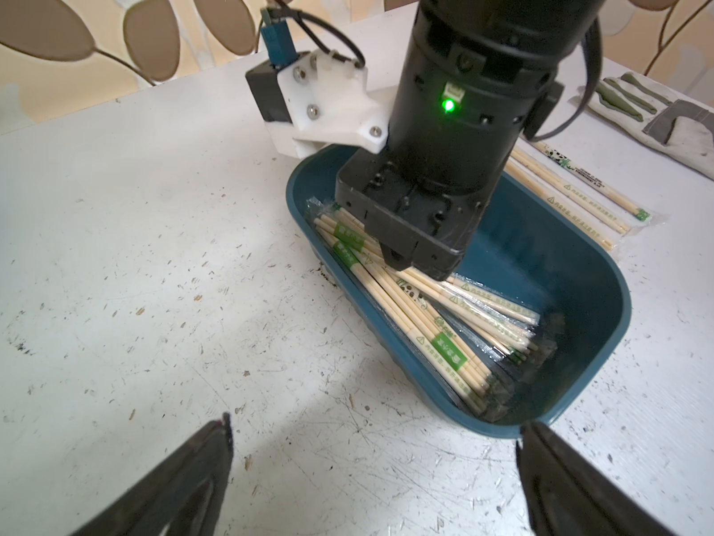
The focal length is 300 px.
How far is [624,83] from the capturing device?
1.308 ft

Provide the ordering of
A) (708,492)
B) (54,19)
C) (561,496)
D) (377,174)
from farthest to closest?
1. (54,19)
2. (708,492)
3. (377,174)
4. (561,496)

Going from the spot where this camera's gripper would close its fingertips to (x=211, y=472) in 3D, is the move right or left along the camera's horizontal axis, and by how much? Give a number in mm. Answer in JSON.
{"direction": "left", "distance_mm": 47}

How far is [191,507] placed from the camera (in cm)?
8.4

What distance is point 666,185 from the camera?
1.038 ft

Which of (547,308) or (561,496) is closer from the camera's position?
(561,496)

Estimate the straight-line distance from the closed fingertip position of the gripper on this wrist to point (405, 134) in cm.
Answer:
11.7

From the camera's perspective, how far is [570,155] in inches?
13.61

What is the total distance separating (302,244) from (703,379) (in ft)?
1.126

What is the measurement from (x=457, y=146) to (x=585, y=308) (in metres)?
0.173

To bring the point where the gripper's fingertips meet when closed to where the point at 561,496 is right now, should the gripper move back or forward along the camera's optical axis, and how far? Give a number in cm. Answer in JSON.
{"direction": "back", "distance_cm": 2.3}

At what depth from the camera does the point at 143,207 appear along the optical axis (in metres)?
0.321

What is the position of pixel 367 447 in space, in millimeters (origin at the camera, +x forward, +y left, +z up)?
(204, -8, -113)

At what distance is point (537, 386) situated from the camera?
0.202m

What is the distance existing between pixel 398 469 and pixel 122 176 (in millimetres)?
386

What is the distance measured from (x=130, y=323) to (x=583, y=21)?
1.069ft

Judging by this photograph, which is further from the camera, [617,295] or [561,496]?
[617,295]

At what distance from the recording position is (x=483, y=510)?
0.183m

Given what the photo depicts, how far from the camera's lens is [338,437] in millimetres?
208

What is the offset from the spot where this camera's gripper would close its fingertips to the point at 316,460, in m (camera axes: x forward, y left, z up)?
(0.106, 0.033, -0.069)

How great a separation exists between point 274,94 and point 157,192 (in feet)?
0.771

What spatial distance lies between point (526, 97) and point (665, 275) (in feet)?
0.905

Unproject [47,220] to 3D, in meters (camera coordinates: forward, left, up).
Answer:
(0.315, 0.303, 0.044)

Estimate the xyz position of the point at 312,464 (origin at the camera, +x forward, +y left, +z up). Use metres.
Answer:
(0.201, 0.028, -0.121)

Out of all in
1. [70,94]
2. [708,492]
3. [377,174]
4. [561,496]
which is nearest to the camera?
[561,496]

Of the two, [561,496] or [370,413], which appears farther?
[370,413]

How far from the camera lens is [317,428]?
21.1 centimetres
